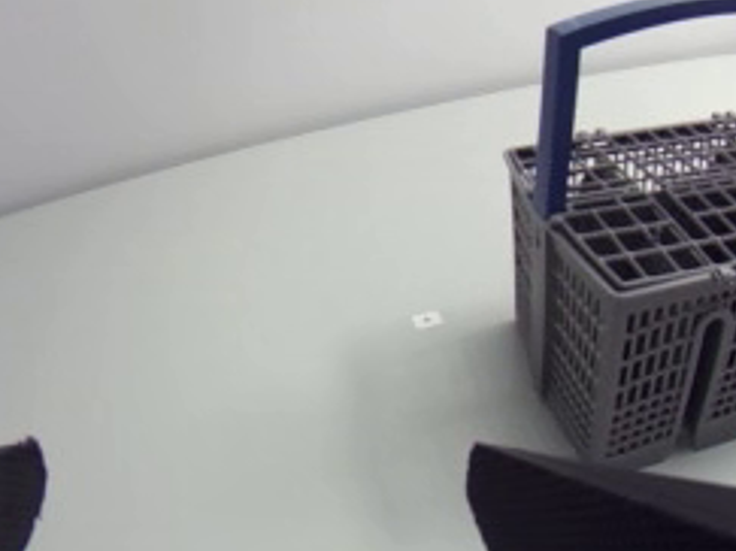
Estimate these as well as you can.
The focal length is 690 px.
nearer of pixel (431, 40) and pixel (198, 404):
Pixel (198, 404).
farther-by pixel (455, 13) vs pixel (667, 255):
479 mm.
pixel (43, 419) distance from viewpoint:
413 mm.
